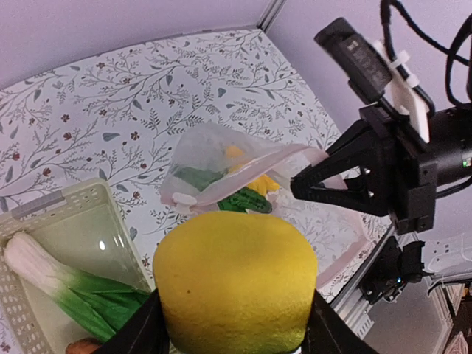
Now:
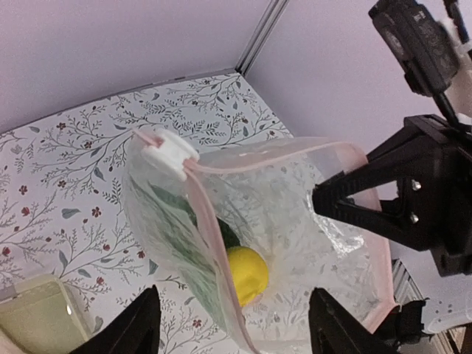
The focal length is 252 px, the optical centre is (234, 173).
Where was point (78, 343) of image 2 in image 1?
[112, 253]
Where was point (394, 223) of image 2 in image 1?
moved
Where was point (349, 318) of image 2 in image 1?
on the gripper
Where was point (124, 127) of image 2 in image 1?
[159, 67]
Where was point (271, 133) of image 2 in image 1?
[289, 81]
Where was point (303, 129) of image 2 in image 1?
[318, 82]
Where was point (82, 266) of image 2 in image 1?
[121, 182]
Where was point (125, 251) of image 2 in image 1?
[160, 169]
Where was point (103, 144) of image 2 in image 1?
[141, 81]
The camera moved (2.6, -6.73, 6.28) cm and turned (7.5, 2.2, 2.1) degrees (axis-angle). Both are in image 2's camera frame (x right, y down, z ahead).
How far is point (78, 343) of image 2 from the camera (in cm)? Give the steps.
In image 1: (112, 253)
Lens distortion: too large to triangulate
Depth by eye ~ 25.0 cm
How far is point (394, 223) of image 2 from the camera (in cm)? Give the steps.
In image 1: it moved, so can't triangulate
Depth by eye ~ 12.8 cm
